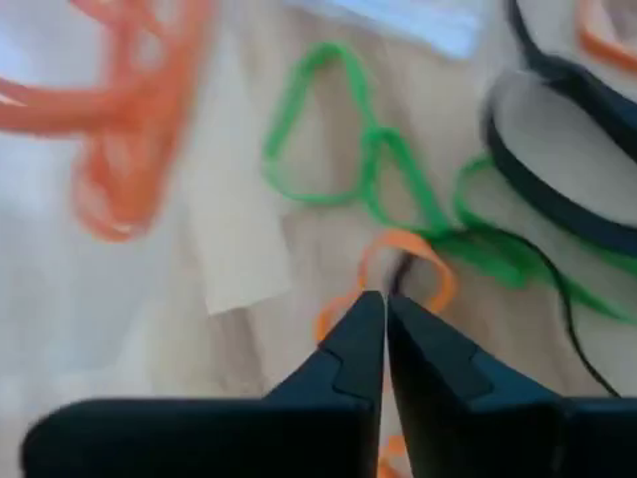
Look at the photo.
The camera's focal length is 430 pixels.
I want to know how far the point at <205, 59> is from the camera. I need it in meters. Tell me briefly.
0.200 m from the camera.

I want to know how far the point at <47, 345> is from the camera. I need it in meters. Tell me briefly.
0.230 m from the camera.

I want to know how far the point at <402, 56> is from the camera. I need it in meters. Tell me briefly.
0.161 m from the camera.

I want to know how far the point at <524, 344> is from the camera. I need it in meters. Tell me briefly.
0.137 m from the camera.

